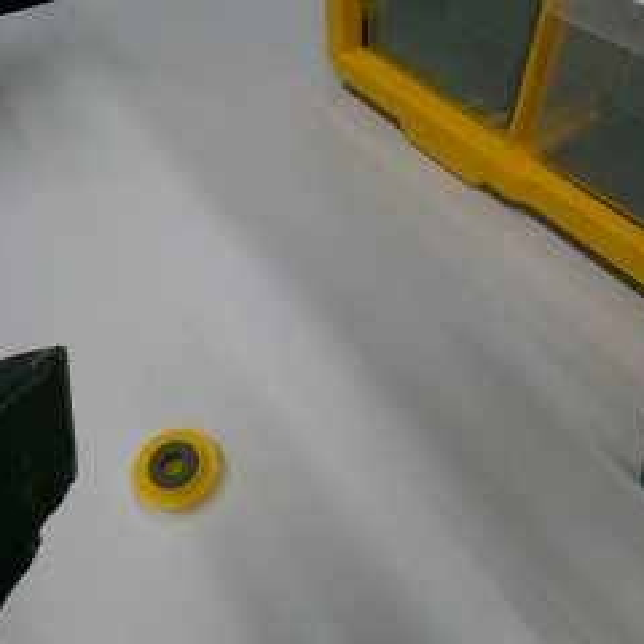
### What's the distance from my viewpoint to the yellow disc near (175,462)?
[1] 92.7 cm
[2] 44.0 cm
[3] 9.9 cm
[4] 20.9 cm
4

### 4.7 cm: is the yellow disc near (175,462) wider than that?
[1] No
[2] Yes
1

